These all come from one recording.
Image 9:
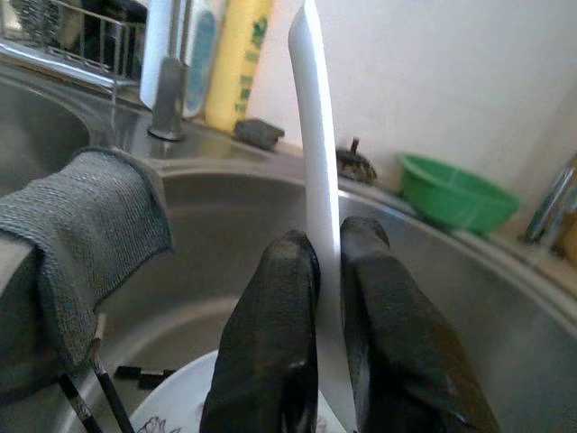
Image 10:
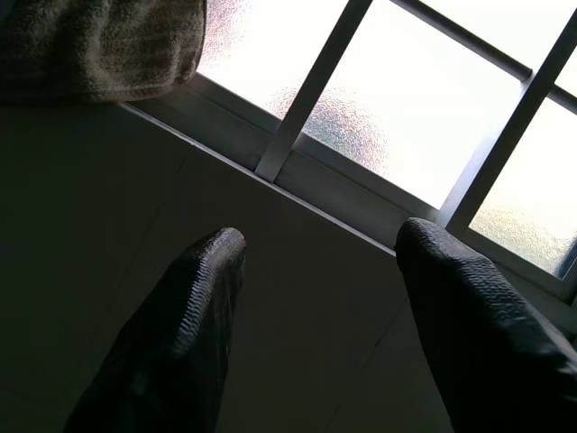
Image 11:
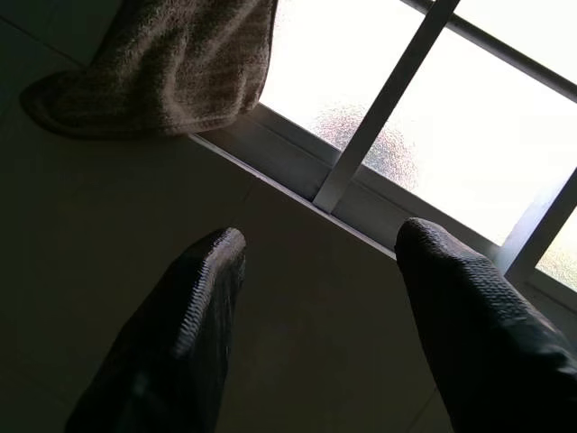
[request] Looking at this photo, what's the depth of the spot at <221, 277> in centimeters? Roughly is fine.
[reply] 8 centimetres
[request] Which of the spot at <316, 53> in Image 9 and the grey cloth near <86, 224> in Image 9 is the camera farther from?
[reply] the grey cloth near <86, 224> in Image 9
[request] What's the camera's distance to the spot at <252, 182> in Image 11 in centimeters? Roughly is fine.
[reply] 27 centimetres
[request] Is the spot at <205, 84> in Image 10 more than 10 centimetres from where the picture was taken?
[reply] yes
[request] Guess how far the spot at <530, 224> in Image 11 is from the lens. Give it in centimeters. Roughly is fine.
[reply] 33 centimetres
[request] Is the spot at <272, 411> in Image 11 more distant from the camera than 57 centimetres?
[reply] no
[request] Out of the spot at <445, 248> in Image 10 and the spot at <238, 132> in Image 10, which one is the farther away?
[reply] the spot at <238, 132> in Image 10
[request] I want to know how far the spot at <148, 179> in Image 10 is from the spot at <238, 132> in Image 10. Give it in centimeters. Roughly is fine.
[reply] 11 centimetres
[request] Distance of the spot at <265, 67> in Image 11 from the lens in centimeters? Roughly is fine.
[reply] 33 centimetres
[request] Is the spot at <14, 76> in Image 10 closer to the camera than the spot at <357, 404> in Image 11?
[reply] yes
